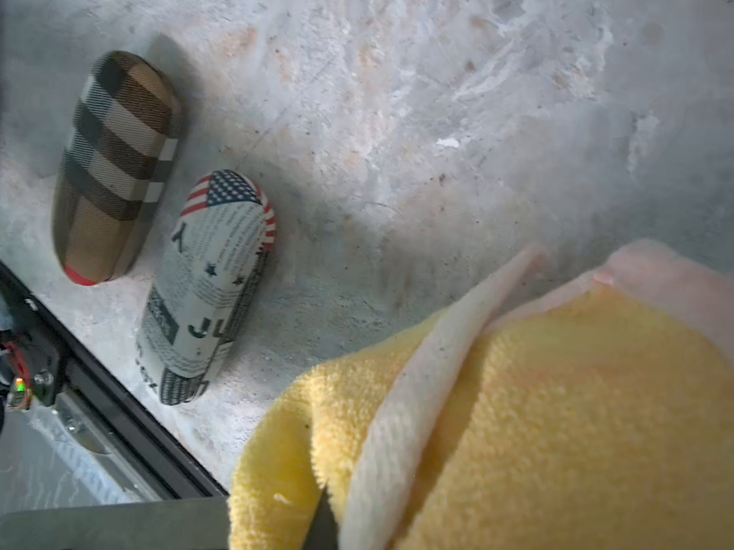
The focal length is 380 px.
Please estimate the real-world length of the woven plaid case, taking its longest visible dimension. No need to be exact. Write numbers in words.
One hundred fifty-five millimetres.
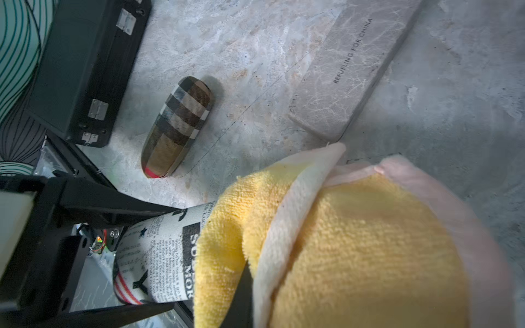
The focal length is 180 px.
Please estimate the real-world length of the brown plaid case, taking its longest visible dimension. No need to be exact. Write numbers in words.
One hundred sixty-six millimetres.
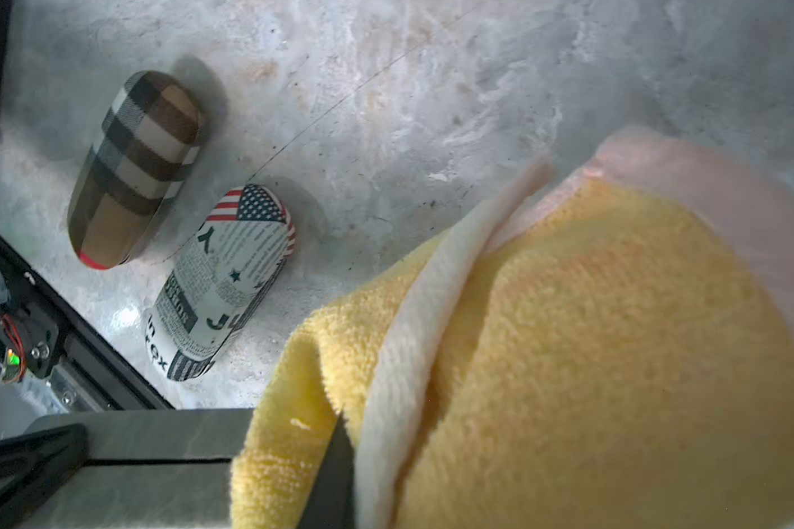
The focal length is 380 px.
Please estimate the real-world length of the plaid case @ <139, 161>, taking its longest visible dimension. No need to be exact. Write numbers in words.
One hundred fifty-seven millimetres.
